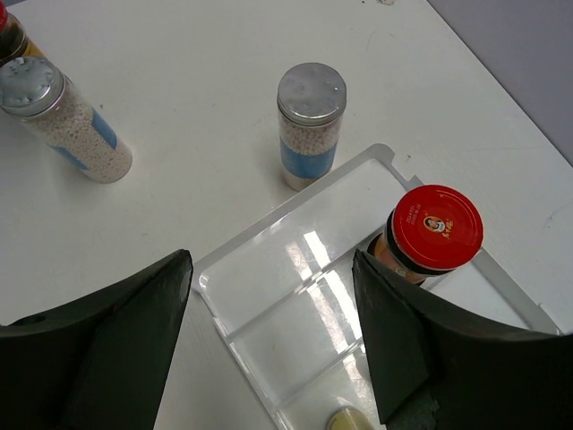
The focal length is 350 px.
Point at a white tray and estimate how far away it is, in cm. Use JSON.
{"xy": [275, 287], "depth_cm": 38.0}
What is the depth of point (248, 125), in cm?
45.3
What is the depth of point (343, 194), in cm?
41.4
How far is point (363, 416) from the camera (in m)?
0.327
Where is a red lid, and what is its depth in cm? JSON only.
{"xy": [436, 224], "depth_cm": 25.8}
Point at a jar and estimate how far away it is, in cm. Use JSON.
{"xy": [311, 94], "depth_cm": 28.7}
